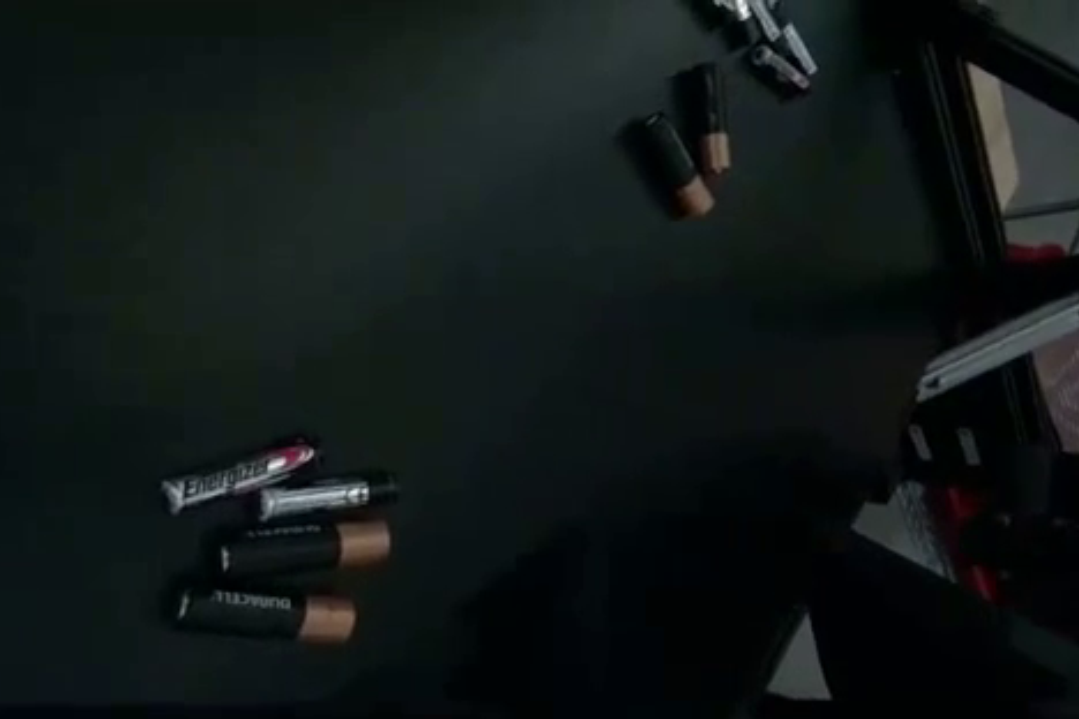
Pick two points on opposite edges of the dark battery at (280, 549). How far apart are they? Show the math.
True size ~ 4.9 cm
Endpoints: (218, 555), (391, 540)
Size in the image = sqrt((391 - 218)**2 + (555 - 540)**2) = 174 px
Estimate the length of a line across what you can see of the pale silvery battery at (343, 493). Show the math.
True size ~ 4.2 cm
Endpoints: (260, 505), (397, 486)
Size in the image = sqrt((397 - 260)**2 + (505 - 486)**2) = 138 px
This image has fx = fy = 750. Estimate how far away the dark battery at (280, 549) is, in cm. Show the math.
Depth = focal length * true size / size in the image = 750 * 4.9 / 174 = 21.1 cm
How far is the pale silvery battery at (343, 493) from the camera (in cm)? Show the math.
Depth = focal length * true size / size in the image = 750 * 4.2 / 138 = 22.8 cm
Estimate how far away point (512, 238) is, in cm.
28.5
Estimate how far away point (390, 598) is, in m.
0.25
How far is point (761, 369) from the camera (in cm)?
40.6
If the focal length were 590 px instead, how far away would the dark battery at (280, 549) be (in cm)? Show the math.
Depth = focal length * true size / size in the image = 590 * 4.9 / 174 = 16.6 cm
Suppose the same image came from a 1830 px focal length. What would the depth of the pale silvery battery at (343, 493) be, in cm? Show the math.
Depth = focal length * true size / size in the image = 1830 * 4.2 / 138 = 55.7 cm
